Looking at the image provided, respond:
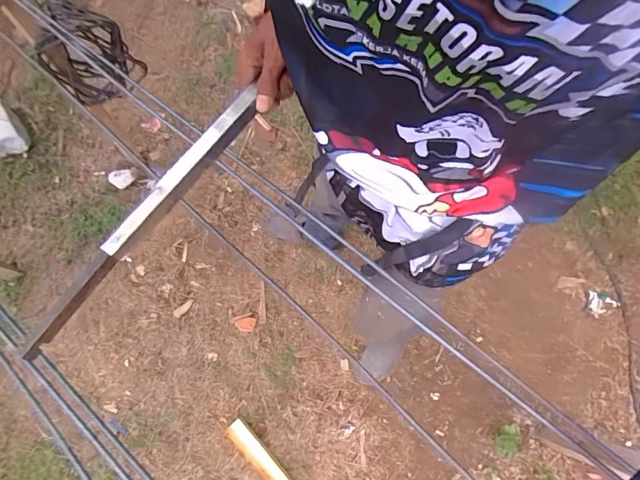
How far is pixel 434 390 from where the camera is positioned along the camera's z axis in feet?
3.875

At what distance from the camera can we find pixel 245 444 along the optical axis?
1112 mm

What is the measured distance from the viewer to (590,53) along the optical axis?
18.9 cm

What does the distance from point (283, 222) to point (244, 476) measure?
78.7 centimetres

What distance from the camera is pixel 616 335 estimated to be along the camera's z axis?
48.85 inches

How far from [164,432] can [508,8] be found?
1.318 metres

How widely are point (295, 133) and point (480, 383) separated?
1.038 metres

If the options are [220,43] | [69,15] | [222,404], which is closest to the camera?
[69,15]

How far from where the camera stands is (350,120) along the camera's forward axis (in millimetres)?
384

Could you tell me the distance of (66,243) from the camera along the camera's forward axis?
53.74 inches

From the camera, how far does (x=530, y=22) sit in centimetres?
18.8

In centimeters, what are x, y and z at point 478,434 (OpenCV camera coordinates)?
(45.3, 55.9, 112.9)

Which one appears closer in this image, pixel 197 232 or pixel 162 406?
pixel 162 406

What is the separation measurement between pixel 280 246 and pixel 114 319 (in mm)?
584

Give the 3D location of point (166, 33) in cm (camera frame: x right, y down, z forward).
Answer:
(-60.2, -80.2, 161.5)

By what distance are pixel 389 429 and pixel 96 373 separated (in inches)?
35.81

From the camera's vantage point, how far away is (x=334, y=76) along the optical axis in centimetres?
34.9

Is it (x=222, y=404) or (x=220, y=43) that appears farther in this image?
(x=220, y=43)

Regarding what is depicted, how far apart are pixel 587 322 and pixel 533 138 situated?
1.212 meters

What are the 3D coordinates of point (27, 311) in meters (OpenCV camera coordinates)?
(-0.917, 0.227, 1.236)

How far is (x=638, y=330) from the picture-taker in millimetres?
1246

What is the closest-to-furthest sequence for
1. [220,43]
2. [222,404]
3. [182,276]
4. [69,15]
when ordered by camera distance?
[69,15], [222,404], [182,276], [220,43]

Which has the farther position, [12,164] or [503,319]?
[12,164]
